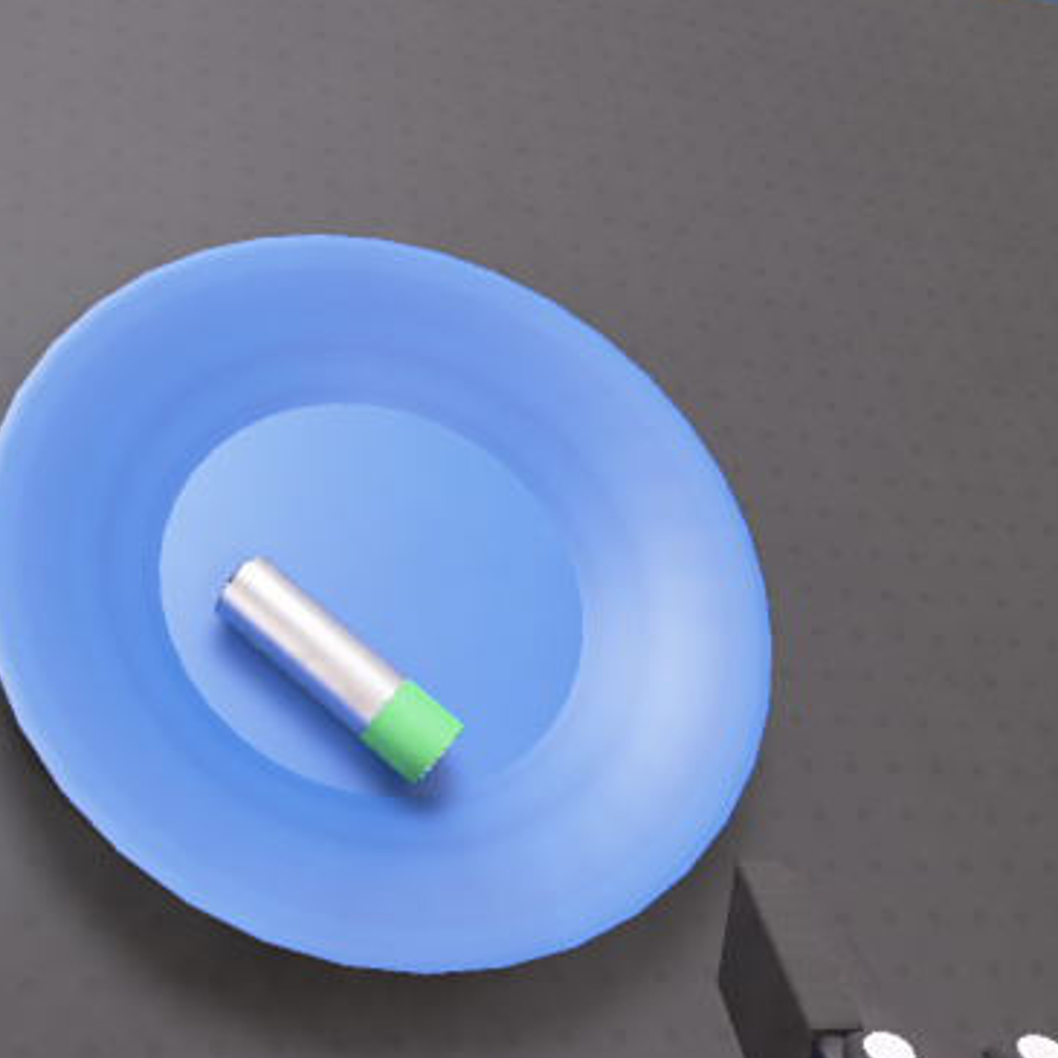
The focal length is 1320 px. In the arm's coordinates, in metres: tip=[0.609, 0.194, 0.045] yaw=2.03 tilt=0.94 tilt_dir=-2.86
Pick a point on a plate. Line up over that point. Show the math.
Plate: pixel (433, 543)
Where the gripper would land if lowered straight down: (232, 1017)
Offset right in the picture ≈ 0.035 m
Offset up in the picture ≈ 0.096 m
Picture right, in the arm's axes = (cos(yaw), sin(yaw)) = (cos(2.03), sin(2.03)) = (-0.443, 0.896)
Picture up, in the arm's axes = (-sin(yaw), cos(yaw)) = (-0.896, -0.443)
Move = offset right · picture right + offset up · picture up = 0.035 · (-0.443, 0.896) + 0.096 · (-0.896, -0.443) = (-0.102, -0.011) m
Goal = tip + move = (0.609, 0.194) + (-0.102, -0.011) = (0.507, 0.183) m
Distance to move = √((-0.102)² + (-0.011)²) = 0.103 m
Already lined up (within 0.02 m)? 0.103 ≥ 0.02, so no
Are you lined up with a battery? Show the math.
Battery: pixel (337, 668)
Where the gripper would land if lowered straight down: (232, 1017)
Offset right in the picture ≈ 0.013 m
Offset up in the picture ≈ 0.060 m
Picture right, in the arm's axes = (cos(yaw), sin(yaw)) = (cos(2.03), sin(2.03)) = (-0.443, 0.896)
Picture up, in the arm's axes = (-sin(yaw), cos(yaw)) = (-0.896, -0.443)
Move = offset right · picture right + offset up · picture up = 0.013 · (-0.443, 0.896) + 0.060 · (-0.896, -0.443) = (-0.060, -0.015) m
Goal = tip + move = (0.609, 0.194) + (-0.060, -0.015) = (0.549, 0.179) m
Distance to move = √((-0.060)² + (-0.015)²) = 0.062 m
Lined up (within 0.02 m)? 0.062 ≥ 0.02, so no
